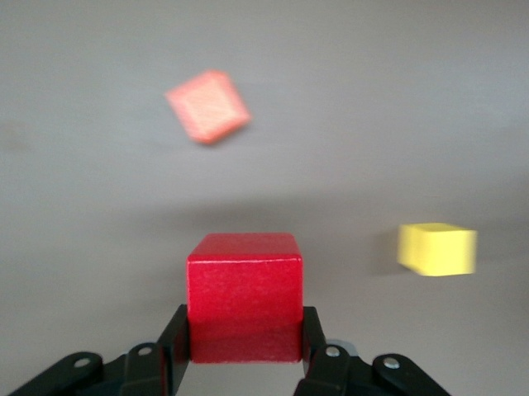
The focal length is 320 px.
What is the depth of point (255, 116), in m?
0.34
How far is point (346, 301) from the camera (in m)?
0.38
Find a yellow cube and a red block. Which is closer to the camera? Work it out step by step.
Yellow cube: pixel (434, 249), depth ≈ 34.3 cm
Red block: pixel (245, 276), depth ≈ 13.8 cm
Depths: 13.8 < 34.3
Answer: red block
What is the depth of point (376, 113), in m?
0.36
